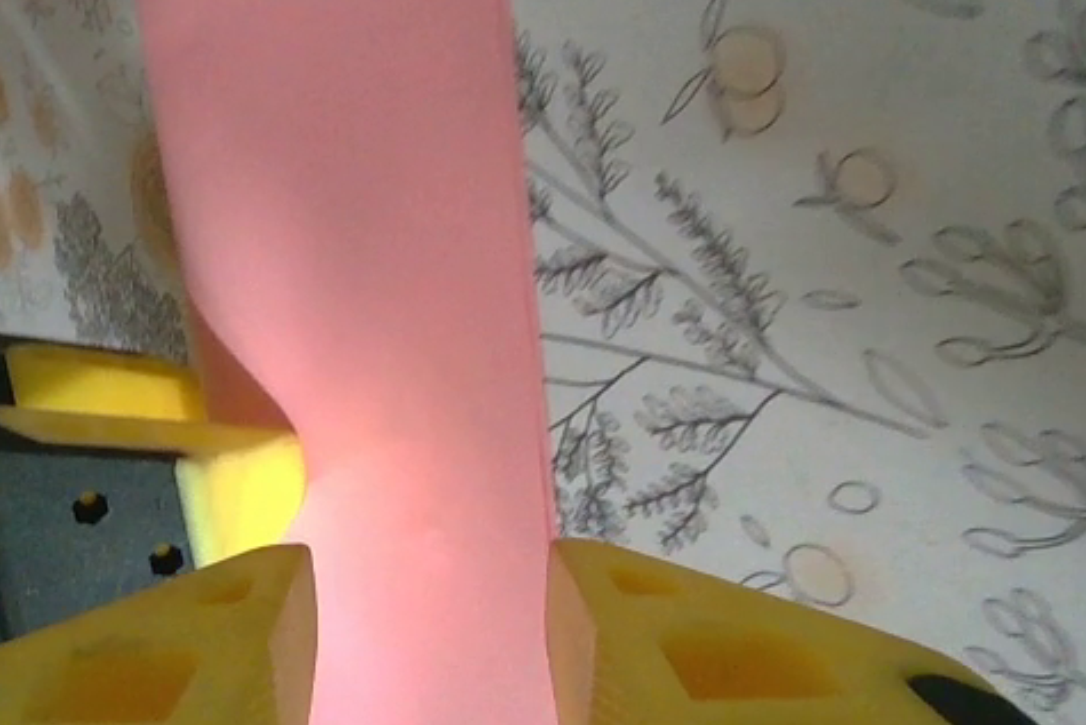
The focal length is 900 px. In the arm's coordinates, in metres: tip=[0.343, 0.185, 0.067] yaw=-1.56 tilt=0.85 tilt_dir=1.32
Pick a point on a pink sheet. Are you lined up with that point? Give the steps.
Pink sheet: pixel (330, 60)
Going straight down, the gripper lands at: (705, 424)
Offset right in the image ≈ -0.075 m
Offset up in the image ≈ 0.050 m
Image right, in the arm's axes = (cos(yaw), sin(yaw)) = (cos(-1.56), sin(-1.56)) = (0.011, -1.000)
Image up, in the arm's axes = (-sin(yaw), cos(yaw)) = (1.000, 0.011)
Move = offset right × image right + offset up × image up = -0.075 × (0.011, -1.000) + 0.050 × (1.000, 0.011) = (0.049, 0.076) m
Goal = tip + move = (0.343, 0.185) + (0.049, 0.076) = (0.392, 0.261) m
Distance to move = √(0.049² + 0.076²) = 0.090 m
Lined up (within 0.02 m)? 0.090 ≥ 0.02, so no
